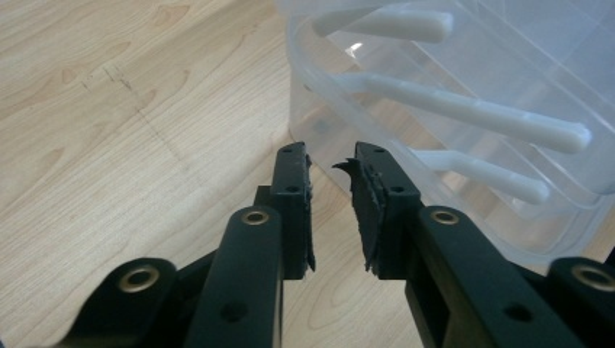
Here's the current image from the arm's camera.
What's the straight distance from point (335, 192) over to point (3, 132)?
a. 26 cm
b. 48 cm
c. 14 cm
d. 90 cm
a.
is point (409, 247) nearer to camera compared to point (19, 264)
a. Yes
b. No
a.
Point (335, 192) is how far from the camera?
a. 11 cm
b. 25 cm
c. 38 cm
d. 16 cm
b.
